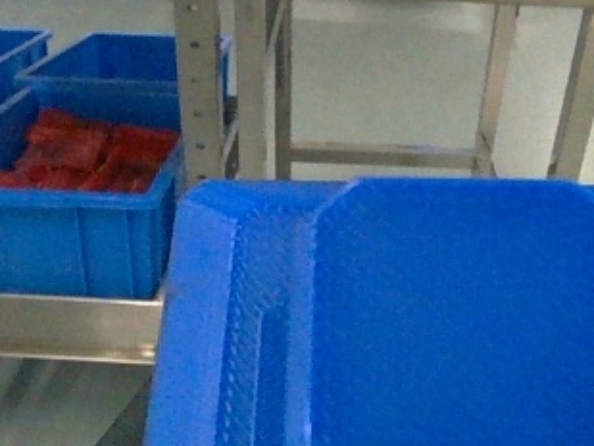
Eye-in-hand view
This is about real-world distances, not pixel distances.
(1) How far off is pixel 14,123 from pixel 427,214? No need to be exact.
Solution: It's about 1.41 metres.
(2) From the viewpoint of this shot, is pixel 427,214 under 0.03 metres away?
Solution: no
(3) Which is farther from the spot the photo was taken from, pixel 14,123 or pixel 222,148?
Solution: Pixel 14,123 lies farther out.
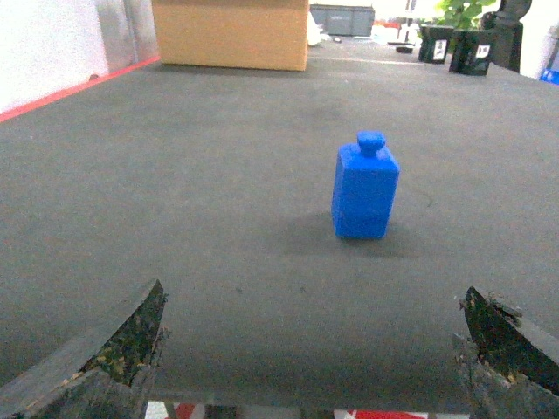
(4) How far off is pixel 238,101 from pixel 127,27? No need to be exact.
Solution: It's about 0.62 metres.
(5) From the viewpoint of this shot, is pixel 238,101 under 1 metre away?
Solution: yes
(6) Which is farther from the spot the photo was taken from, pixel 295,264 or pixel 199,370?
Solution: Pixel 295,264 lies farther out.
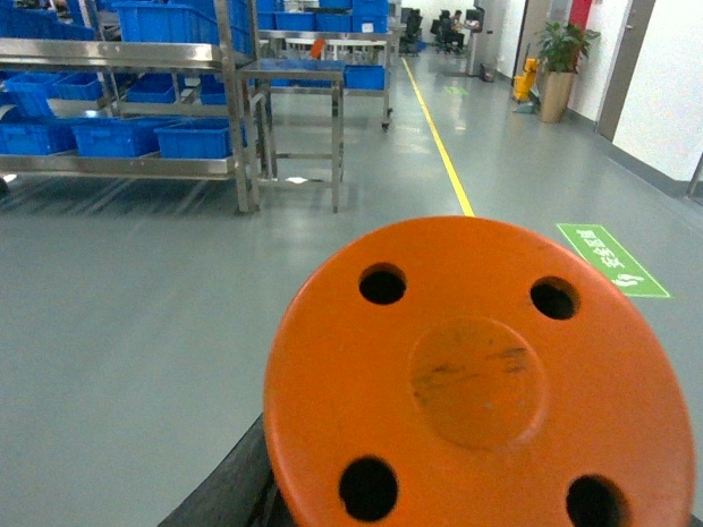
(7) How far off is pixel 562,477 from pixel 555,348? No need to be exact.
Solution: It's about 0.02 metres.
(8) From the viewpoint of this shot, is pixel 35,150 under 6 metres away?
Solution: yes
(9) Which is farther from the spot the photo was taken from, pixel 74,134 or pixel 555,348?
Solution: Pixel 74,134 lies farther out.
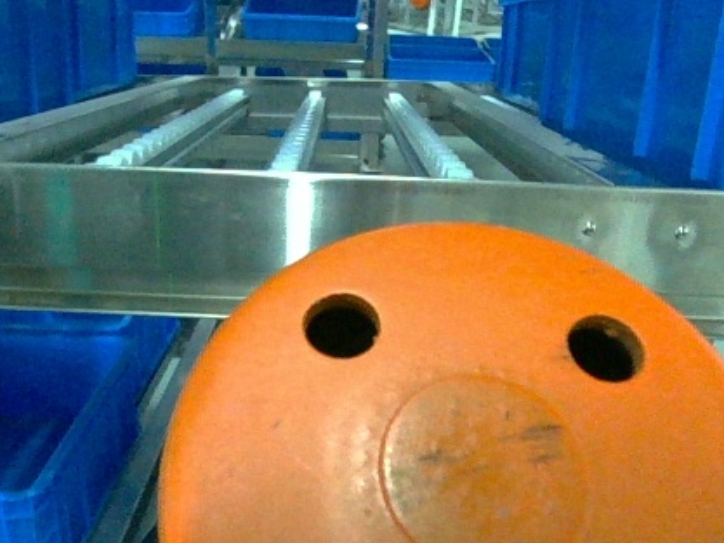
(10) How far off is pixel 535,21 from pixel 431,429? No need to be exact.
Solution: It's about 1.08 metres.
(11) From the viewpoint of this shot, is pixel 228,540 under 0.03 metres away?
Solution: no
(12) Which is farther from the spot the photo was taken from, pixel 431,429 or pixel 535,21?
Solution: Pixel 535,21 lies farther out.
